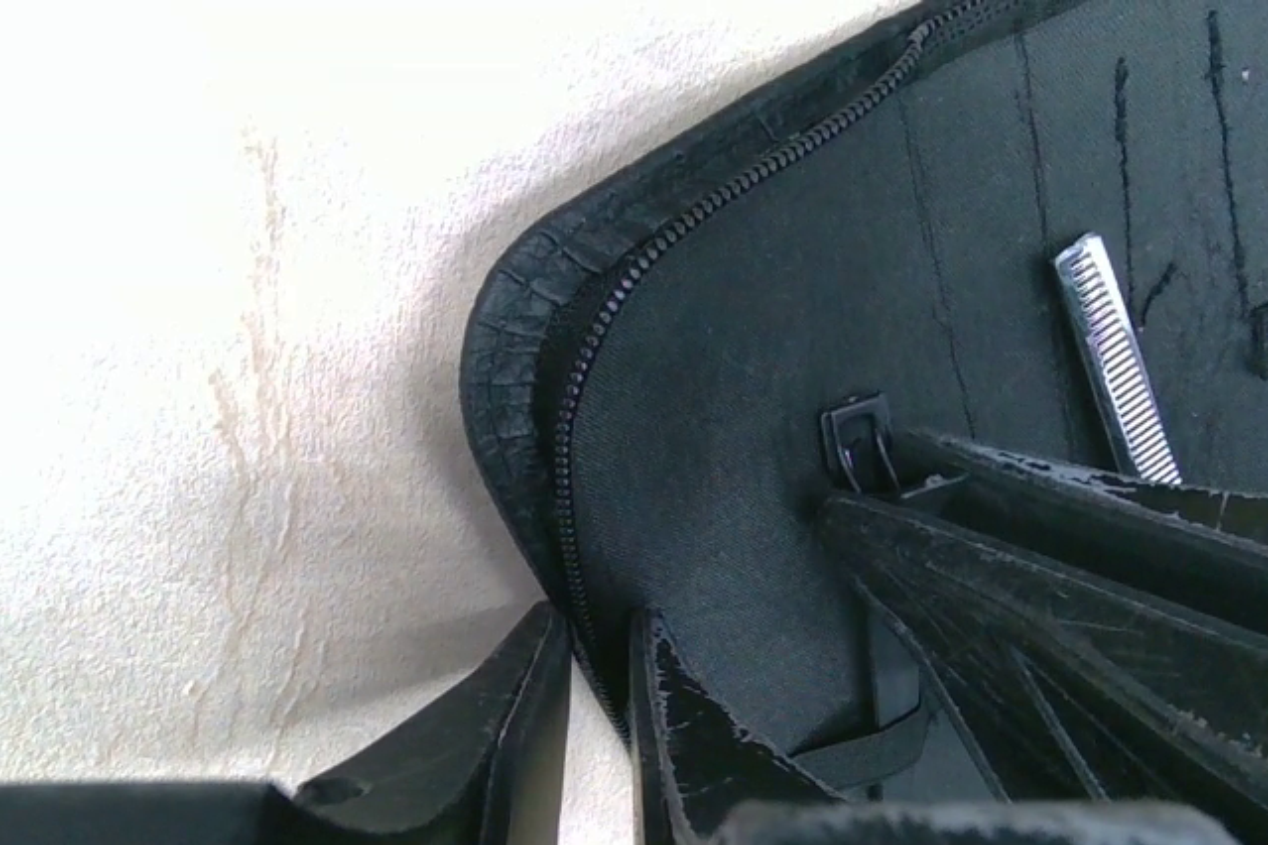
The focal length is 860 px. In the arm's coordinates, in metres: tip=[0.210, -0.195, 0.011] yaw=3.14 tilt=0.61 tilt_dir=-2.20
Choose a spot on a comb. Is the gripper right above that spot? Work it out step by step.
Comb: pixel (1112, 358)
Where the gripper would land: (598, 623)
Gap right in the image ≈ 0.103 m
Gap up in the image ≈ 0.040 m
Image right, in the arm's axes = (cos(yaw), sin(yaw)) = (cos(3.14), sin(3.14)) = (-1.000, 0.002)
Image up, in the arm's axes = (-sin(yaw), cos(yaw)) = (-0.002, -1.000)
Move = gap right × image right + gap up × image up = 0.103 × (-1.000, 0.002) + 0.040 × (-0.002, -1.000) = (-0.103, -0.040) m
New position = tip + move = (0.210, -0.195) + (-0.103, -0.040) = (0.107, -0.235) m
Length of the move = √((-0.103)² + (-0.040)²) = 0.110 m
Lined up (within 0.02 m)? 0.110 ≥ 0.02, so no
